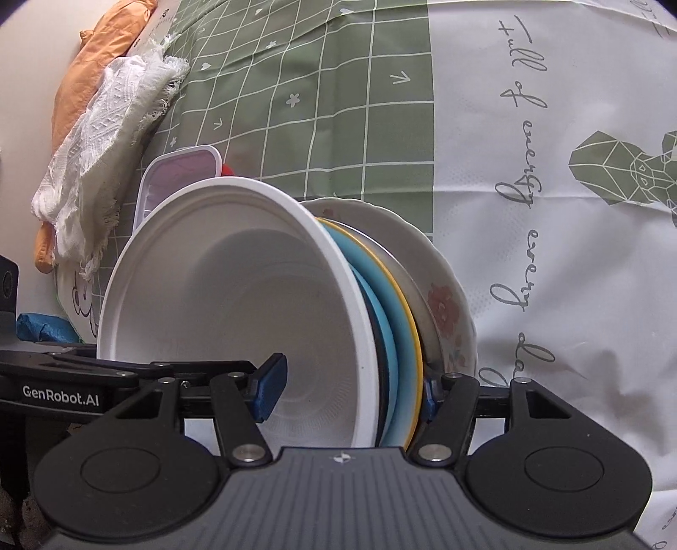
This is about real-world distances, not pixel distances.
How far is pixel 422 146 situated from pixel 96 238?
48.8 cm

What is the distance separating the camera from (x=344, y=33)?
0.22 metres

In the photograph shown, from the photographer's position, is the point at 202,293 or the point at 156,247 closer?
the point at 156,247

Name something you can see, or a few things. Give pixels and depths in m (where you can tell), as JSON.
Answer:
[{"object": "lidded tub", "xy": [182, 178], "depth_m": 0.298}, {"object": "orange cloth", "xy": [97, 64]}, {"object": "white cloth", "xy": [106, 169], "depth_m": 0.315}]

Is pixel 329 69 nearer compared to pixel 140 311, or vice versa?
pixel 140 311

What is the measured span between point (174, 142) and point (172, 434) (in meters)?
0.39

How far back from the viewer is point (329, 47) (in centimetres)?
22.9

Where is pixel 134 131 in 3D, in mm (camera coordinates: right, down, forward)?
(-278, -205, 319)

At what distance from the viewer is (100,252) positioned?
394 millimetres

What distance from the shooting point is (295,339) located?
144mm

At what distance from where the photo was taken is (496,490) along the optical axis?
0.04 meters

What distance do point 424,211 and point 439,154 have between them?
41mm

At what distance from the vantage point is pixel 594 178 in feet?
0.46

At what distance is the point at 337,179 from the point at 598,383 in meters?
0.22

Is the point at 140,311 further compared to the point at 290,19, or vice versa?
the point at 290,19

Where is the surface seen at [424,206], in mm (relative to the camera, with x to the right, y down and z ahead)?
(52, -50, 192)

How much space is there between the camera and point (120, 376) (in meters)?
0.09

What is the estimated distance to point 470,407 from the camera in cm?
7.5
